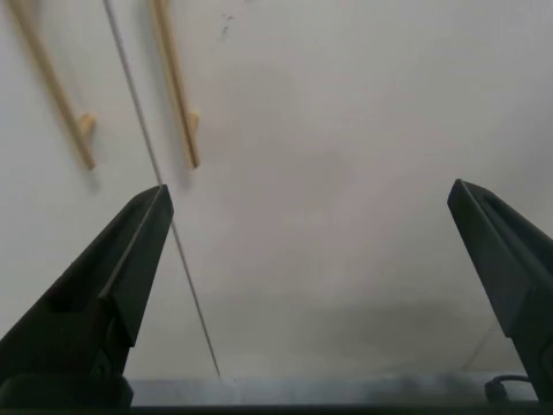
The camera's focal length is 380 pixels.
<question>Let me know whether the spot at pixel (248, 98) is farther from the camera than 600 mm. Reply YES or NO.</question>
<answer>NO</answer>
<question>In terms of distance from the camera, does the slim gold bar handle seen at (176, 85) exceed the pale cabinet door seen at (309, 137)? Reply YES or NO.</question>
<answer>NO</answer>
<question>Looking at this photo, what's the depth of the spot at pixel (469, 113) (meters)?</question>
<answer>about 0.287 m</answer>
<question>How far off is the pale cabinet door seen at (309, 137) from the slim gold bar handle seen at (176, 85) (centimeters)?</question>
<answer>about 10.8 cm</answer>
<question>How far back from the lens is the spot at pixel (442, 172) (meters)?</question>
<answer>about 0.326 m</answer>
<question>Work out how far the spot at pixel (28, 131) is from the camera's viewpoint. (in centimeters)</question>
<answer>about 30.1 cm</answer>
